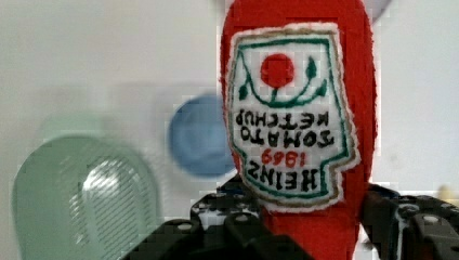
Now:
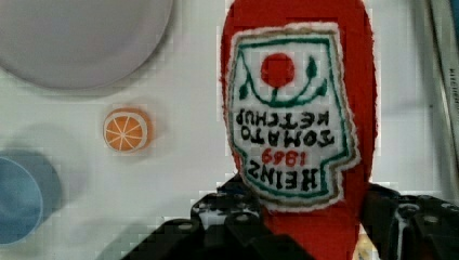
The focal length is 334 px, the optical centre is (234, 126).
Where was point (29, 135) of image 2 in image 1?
out of view
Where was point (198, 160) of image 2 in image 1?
[13, 146]
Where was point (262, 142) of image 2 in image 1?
moved
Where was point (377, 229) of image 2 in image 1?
on the gripper
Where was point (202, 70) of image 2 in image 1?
[34, 71]
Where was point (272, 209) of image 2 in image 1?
moved
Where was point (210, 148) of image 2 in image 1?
[25, 138]
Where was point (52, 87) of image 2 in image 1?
out of view
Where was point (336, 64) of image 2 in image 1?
moved
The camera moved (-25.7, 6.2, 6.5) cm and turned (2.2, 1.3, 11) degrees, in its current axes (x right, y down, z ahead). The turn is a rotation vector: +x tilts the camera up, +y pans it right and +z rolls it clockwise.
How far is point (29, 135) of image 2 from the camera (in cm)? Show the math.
Same point in image 1: out of view, so can't triangulate
Depth: about 38.5 cm
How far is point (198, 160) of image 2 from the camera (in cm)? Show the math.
Same point in image 1: (13, 146)
Lens distortion: small
Without the rotation = (13, 146) rotated by (-2.2, -1.3, -11) degrees = (10, 203)
Shift in x = 10 - 198 = -188 px
Pixels from centre = 10 - 234 = -224 px
Depth = (focal length * move right - pixels from centre * move ahead) / shift = (334 * (-25.7) - (-224) * 6.5) / (-188) = (-8583.8 - (-1456)) / (-188) = -7127.8 / (-188) = 37.9 cm
